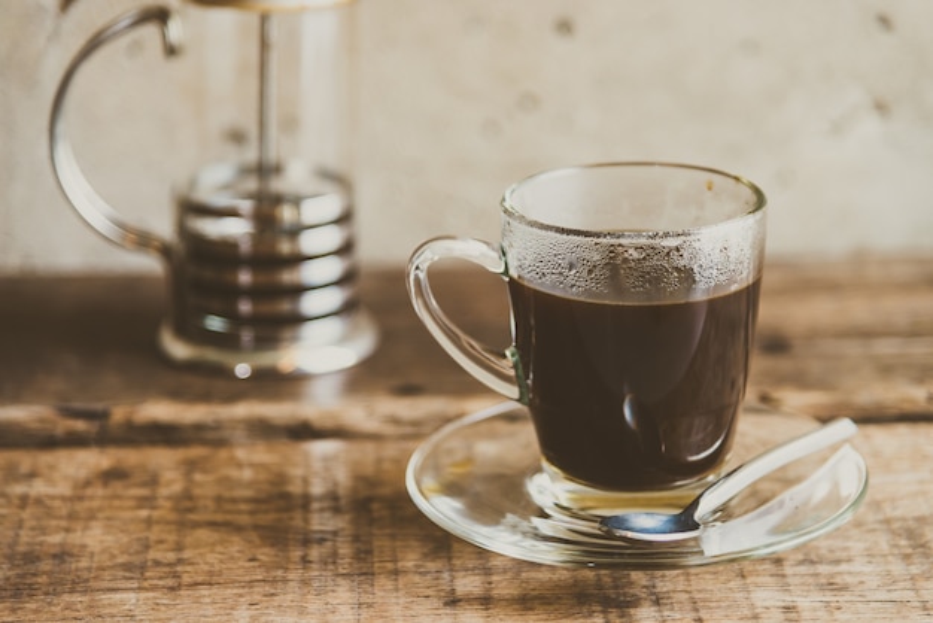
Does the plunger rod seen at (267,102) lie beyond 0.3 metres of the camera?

yes

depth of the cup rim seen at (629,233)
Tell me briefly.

Approximately 0.591 metres.

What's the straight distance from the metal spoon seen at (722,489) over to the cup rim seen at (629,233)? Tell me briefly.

approx 0.084 metres

